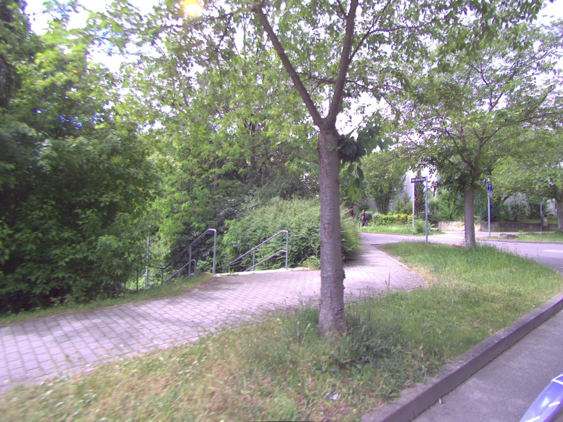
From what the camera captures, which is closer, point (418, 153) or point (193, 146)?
point (418, 153)

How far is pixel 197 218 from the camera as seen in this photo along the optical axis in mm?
15175

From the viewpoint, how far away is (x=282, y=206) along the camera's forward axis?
11.6 meters

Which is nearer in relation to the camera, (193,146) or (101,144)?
(101,144)

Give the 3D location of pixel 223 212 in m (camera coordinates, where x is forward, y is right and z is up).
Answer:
(15.06, -2.48, -0.06)

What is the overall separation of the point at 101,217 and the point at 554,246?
55.5 ft

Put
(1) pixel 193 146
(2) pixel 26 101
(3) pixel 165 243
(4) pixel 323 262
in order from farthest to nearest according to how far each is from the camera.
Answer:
(3) pixel 165 243, (1) pixel 193 146, (4) pixel 323 262, (2) pixel 26 101

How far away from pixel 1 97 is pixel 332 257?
787 centimetres

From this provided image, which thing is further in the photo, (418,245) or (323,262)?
(418,245)

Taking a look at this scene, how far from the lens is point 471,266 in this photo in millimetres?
8079

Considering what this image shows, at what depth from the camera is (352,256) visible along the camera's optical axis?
10.3 metres

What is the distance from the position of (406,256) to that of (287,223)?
11.7 ft

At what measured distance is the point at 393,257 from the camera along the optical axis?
34.7ft

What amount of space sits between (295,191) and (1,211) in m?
9.48

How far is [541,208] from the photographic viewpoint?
28663mm

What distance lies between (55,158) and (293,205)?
7211mm

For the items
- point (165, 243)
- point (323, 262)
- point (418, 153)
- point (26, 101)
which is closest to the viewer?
point (26, 101)

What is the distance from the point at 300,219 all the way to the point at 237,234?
3.05m

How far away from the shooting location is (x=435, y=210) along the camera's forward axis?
2956cm

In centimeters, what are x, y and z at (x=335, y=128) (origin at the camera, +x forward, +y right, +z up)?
(355, 55, 81)

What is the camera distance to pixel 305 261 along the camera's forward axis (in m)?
9.04

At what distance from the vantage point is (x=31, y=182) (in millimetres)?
6136

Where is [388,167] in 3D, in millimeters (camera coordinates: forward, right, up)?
(10742, 3295, 1293)
